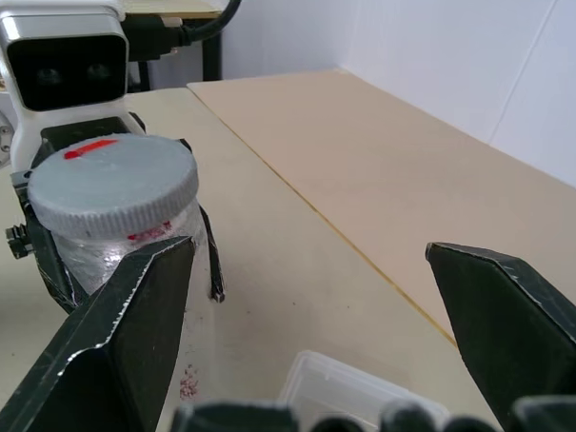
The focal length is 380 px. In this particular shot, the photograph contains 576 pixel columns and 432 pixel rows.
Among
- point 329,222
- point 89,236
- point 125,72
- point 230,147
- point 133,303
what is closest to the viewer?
point 133,303

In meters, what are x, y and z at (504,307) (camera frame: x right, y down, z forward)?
(0.041, 0.018, 0.072)

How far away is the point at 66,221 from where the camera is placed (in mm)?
101

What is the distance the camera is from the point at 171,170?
0.117 m

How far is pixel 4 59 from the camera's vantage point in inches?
4.86

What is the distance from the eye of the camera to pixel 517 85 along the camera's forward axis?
2.080 ft

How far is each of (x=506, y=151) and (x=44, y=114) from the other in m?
0.722

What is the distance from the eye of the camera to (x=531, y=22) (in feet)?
1.956

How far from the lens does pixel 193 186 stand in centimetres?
12.2

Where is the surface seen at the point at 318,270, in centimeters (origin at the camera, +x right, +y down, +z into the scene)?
(3.0, 5.4, 37.7)

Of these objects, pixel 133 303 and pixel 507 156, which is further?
pixel 507 156

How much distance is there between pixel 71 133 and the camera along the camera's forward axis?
6.14 inches

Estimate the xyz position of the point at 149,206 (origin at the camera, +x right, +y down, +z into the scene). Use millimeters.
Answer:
(-39, -3, 105)

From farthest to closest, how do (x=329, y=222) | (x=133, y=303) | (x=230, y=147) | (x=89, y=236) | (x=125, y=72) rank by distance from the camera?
(x=230, y=147) → (x=329, y=222) → (x=125, y=72) → (x=89, y=236) → (x=133, y=303)

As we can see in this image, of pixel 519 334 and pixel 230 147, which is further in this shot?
pixel 230 147

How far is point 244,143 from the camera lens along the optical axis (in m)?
0.571

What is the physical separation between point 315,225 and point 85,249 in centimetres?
33.7

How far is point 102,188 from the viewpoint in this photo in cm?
10.8

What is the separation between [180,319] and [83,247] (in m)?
0.041

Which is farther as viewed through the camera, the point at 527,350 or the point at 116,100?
the point at 116,100

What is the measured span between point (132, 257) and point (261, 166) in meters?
0.452

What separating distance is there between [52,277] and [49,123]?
67 millimetres

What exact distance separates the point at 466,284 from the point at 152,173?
0.092 meters
